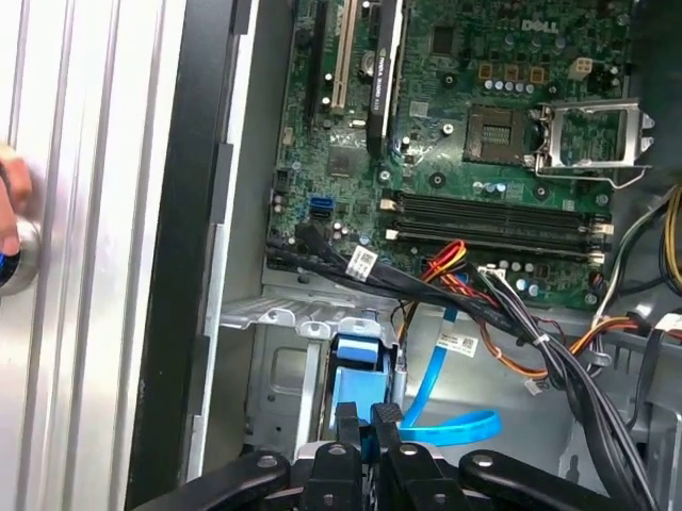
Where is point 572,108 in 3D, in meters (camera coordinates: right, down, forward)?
(0.165, -0.107, 0.294)

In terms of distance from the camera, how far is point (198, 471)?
167 mm

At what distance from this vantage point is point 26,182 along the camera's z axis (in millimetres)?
334

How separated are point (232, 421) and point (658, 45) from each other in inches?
15.07

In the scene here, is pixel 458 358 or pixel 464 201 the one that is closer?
pixel 464 201

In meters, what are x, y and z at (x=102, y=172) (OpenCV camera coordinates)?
(-0.196, -0.073, 0.349)

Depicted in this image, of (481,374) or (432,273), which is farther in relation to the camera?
(481,374)

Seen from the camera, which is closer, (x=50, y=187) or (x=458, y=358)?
(x=458, y=358)

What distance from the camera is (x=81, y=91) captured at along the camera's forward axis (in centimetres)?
35.0

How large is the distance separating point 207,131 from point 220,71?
23 millimetres

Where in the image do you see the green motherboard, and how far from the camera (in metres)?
[469,160], 0.308 metres

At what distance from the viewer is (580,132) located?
0.992 feet

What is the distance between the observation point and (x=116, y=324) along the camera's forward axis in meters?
0.347

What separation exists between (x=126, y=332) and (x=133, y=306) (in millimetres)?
23

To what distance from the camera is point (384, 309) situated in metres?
0.298

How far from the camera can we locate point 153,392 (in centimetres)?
16.1

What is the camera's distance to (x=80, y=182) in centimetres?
35.0

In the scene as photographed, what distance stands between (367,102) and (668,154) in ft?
0.650
